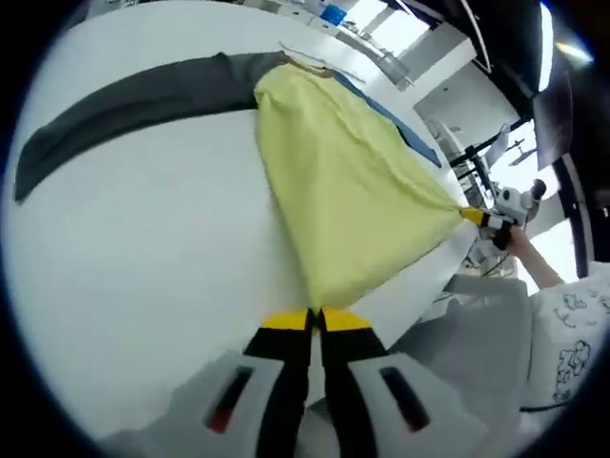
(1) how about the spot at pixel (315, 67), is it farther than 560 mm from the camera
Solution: No.
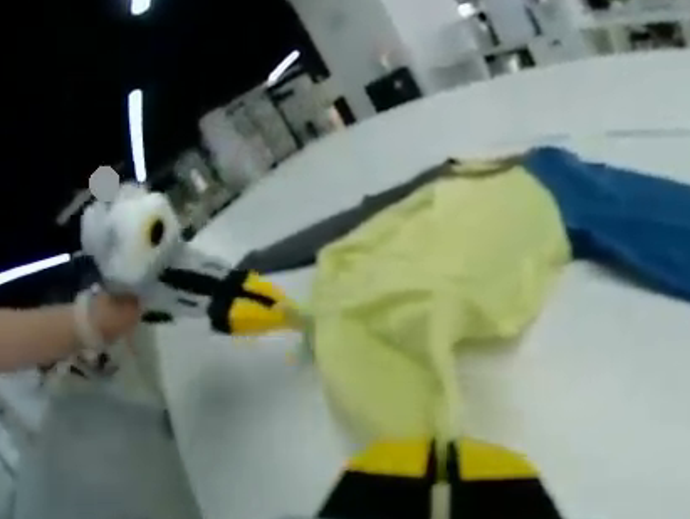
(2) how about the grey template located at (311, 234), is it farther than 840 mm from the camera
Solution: No.
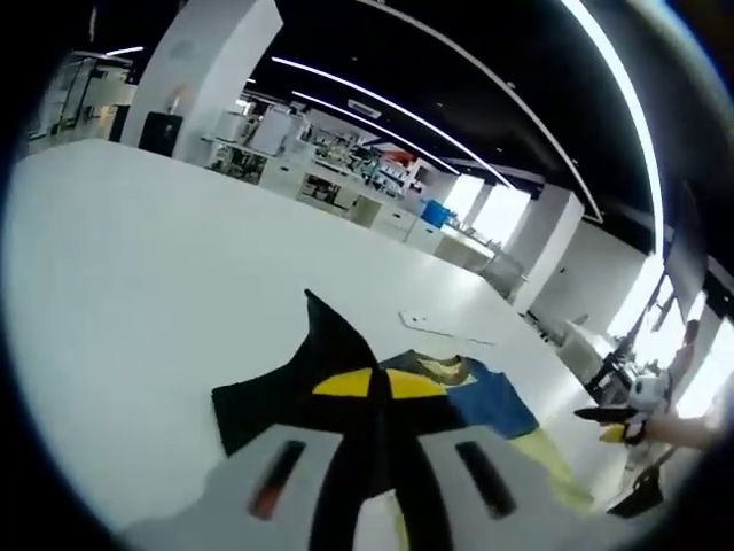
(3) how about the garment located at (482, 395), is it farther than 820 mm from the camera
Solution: No.
